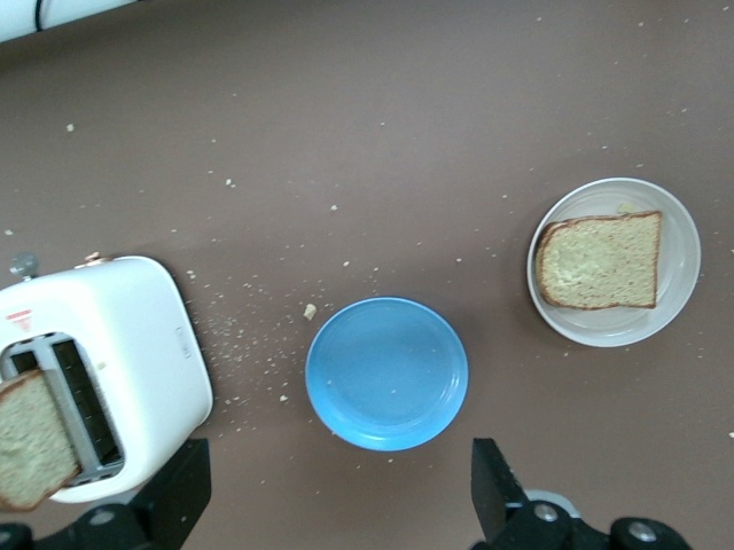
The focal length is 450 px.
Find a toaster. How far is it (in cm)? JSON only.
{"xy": [106, 329], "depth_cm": 40.7}
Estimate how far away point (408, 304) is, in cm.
52.7
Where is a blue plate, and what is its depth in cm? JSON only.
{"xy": [385, 363], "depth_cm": 55.7}
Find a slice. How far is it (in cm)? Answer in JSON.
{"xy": [594, 260], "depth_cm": 51.3}
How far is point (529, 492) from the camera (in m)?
0.585
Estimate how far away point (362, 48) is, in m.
0.504
